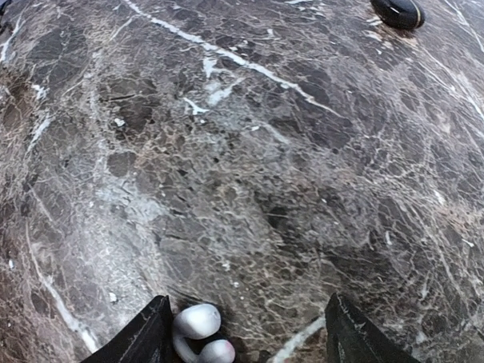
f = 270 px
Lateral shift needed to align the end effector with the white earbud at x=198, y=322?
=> 1.9 cm left
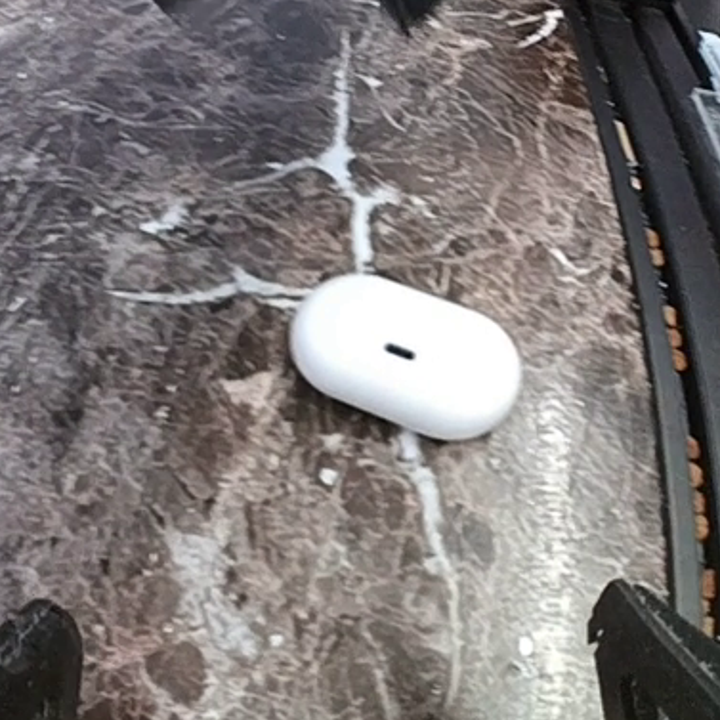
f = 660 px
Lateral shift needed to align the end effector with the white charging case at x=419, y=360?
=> 2.2 cm right
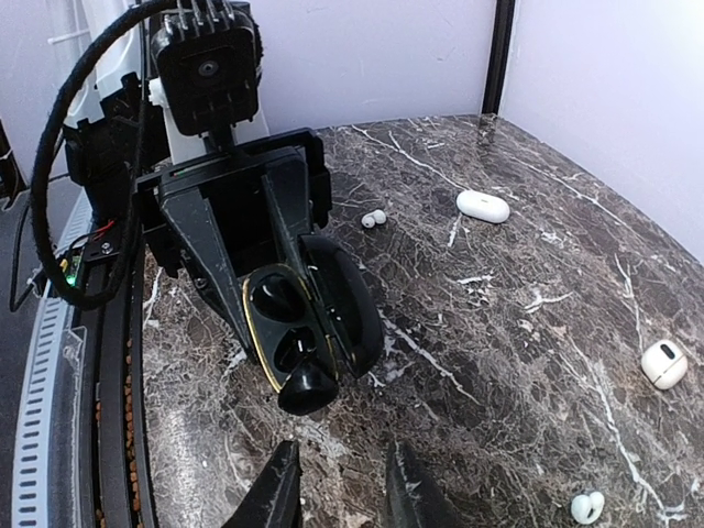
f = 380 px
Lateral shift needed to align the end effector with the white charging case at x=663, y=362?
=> 28.9 cm right
